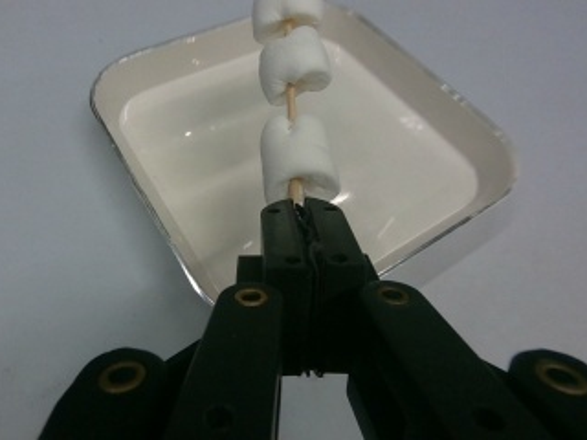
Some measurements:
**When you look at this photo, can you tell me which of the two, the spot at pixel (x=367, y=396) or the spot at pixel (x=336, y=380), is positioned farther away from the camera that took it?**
the spot at pixel (x=336, y=380)

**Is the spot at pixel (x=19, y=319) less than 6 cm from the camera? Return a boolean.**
false

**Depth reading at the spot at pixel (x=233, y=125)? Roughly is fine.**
19 cm

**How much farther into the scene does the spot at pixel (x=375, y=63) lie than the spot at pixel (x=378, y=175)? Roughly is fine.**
3 cm

